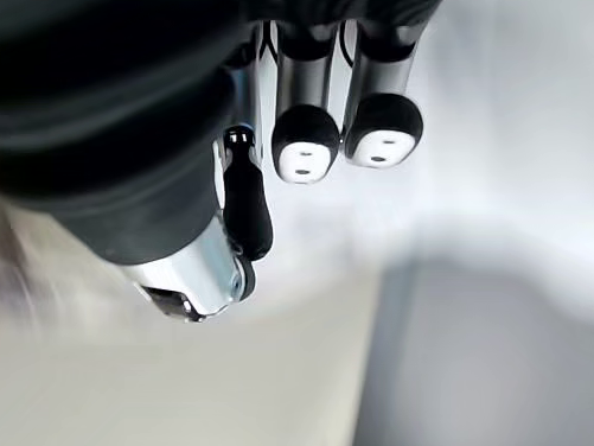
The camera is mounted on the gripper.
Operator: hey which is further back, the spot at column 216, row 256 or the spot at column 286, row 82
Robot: The spot at column 286, row 82.
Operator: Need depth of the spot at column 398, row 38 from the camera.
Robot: ~10.0 cm.
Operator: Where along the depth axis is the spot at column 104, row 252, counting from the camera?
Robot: ~7.1 cm.
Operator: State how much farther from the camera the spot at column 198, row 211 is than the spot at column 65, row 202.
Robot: ~2.1 cm.
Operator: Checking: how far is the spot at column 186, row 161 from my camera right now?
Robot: ~6.0 cm.
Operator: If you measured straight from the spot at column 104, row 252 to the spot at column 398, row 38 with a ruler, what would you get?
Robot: ~9.2 cm.
